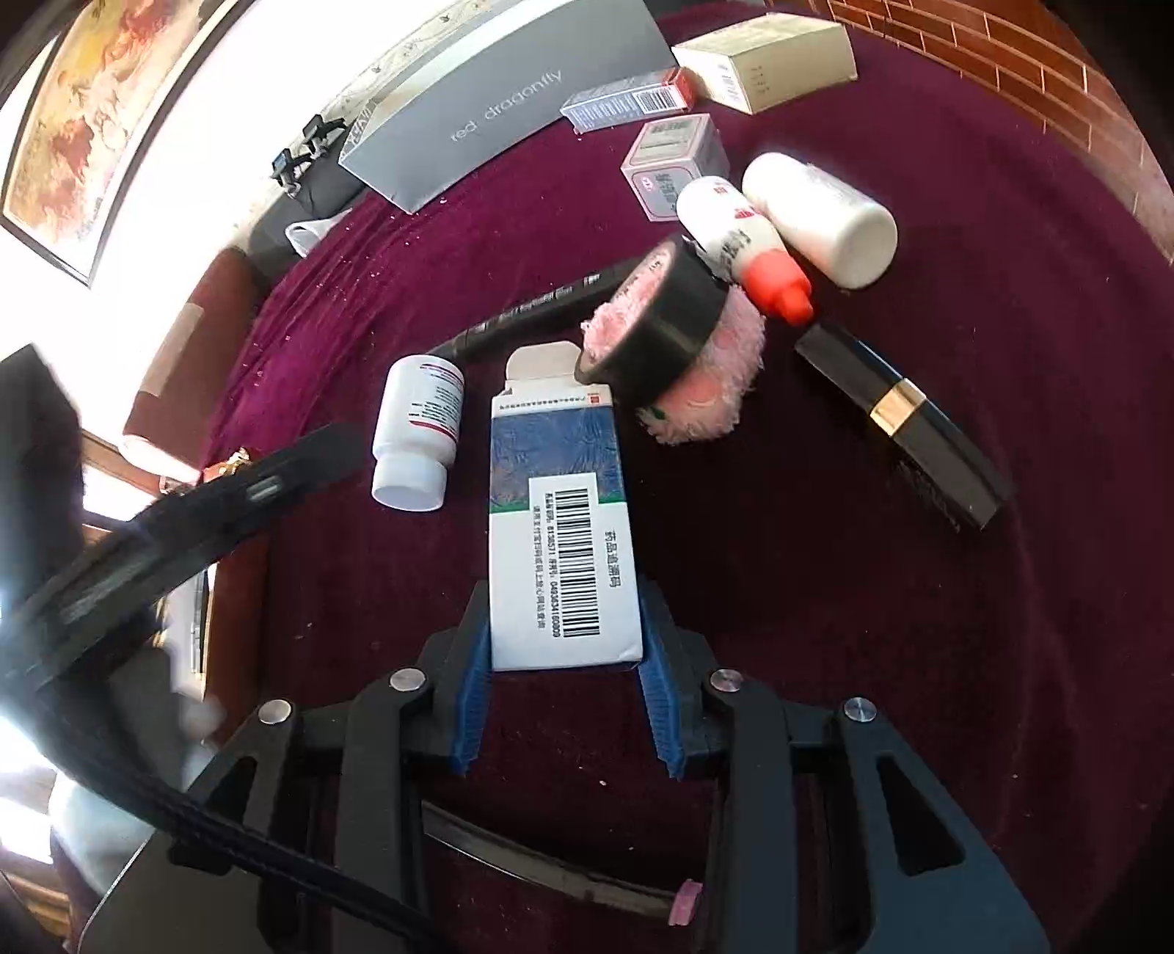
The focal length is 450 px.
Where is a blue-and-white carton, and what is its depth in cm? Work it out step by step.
Location: (558, 544)
Edges: (488, 510), (627, 503)
Size in the image = sqrt((627 - 488)^2 + (510 - 503)^2) = 139 px
Real size ≈ 3.4 cm
Distance = focal length * real size / size in the image = 450 * 3.4 / 139 = 11.0 cm
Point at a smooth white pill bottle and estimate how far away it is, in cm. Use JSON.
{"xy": [420, 434], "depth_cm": 17.3}
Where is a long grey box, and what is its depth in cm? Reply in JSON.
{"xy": [507, 111], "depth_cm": 27.7}
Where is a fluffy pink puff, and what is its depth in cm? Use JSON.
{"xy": [709, 375], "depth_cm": 11.8}
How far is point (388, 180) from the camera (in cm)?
31.9
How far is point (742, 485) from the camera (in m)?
0.125
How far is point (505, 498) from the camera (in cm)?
11.2
